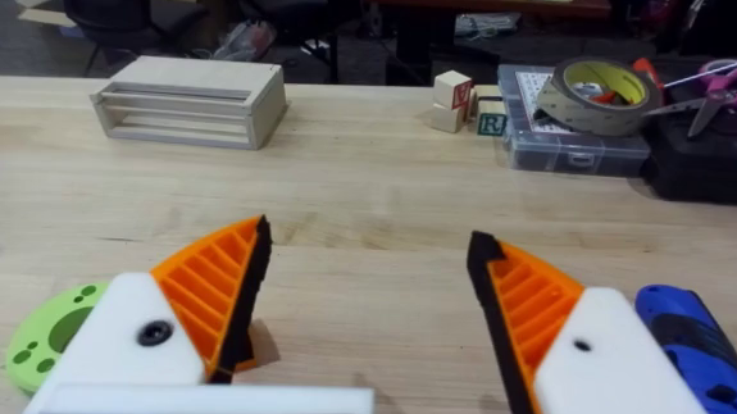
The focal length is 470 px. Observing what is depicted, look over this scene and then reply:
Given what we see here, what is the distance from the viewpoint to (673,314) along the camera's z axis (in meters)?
0.311

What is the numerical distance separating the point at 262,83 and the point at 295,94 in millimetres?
102

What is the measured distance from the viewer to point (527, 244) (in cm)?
40.7

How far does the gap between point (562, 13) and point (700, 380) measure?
121.2 centimetres

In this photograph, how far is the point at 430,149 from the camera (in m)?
0.521

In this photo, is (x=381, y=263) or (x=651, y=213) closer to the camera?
(x=381, y=263)

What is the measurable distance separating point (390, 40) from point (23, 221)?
9.819ft

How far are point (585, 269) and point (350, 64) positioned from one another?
261.7 cm

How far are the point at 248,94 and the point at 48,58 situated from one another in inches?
116.80

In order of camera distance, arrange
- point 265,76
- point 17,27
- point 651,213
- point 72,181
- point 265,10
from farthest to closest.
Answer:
point 17,27, point 265,10, point 265,76, point 72,181, point 651,213

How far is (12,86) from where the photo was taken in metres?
0.638

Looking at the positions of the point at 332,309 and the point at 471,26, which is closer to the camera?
the point at 332,309

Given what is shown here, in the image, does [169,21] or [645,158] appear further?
[169,21]

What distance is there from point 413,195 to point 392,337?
165mm

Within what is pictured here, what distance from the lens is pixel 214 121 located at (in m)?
0.529

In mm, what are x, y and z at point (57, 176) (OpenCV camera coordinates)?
(-320, -32, 479)

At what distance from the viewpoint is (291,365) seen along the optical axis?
31.5 cm

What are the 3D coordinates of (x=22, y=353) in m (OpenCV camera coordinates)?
(-0.224, 0.095, 0.301)

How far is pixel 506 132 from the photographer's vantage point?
0.507m

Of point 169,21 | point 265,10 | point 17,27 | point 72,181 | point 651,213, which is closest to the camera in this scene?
point 651,213

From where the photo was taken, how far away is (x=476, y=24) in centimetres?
308.1

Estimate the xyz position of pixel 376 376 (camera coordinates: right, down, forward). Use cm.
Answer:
(0.5, 11.2, 31.0)

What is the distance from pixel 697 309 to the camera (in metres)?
0.310
